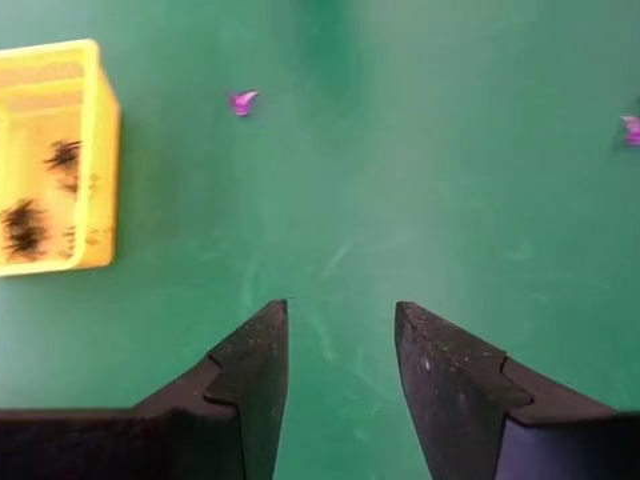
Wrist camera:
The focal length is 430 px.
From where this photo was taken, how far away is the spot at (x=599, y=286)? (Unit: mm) 274 mm
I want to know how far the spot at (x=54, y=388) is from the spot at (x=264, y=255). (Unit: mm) 162 mm
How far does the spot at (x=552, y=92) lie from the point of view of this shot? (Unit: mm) 310 mm
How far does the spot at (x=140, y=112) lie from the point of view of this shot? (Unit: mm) 323 mm
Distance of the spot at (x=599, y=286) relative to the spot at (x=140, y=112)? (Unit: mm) 339 mm
